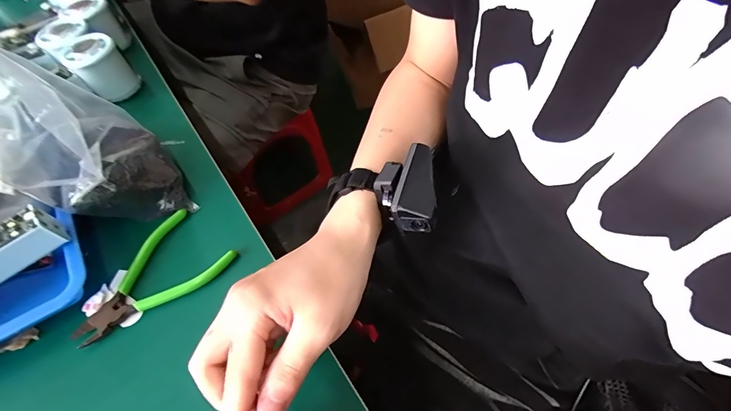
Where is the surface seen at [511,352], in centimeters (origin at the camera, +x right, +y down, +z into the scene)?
(12.1, 12.2, 28.8)

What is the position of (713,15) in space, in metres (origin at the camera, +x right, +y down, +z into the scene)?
(0.148, -0.081, 0.148)

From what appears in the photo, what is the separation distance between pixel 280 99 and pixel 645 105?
2.066ft

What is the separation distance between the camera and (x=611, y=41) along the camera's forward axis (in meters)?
0.183

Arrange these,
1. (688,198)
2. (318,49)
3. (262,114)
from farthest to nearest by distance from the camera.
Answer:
(318,49) > (262,114) > (688,198)

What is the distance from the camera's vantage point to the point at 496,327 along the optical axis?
0.952ft

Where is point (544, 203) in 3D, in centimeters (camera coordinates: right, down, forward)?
(13.9, -0.2, 26.9)

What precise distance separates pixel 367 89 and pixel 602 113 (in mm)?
1267

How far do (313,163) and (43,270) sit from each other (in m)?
0.804

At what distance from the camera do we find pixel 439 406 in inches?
12.33

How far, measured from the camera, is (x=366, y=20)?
1.155m

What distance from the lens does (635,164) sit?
214 mm

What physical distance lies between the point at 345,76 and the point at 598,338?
48.90 inches

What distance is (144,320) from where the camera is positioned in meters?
0.278

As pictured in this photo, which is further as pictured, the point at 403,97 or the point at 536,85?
the point at 403,97

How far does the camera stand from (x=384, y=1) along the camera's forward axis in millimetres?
1181

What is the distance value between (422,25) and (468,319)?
263 mm

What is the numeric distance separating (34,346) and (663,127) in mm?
445

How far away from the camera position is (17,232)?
257 millimetres

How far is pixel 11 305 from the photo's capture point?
0.280 metres

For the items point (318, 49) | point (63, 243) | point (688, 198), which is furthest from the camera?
point (318, 49)

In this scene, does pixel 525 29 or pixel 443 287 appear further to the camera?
pixel 443 287

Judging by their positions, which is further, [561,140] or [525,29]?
[561,140]
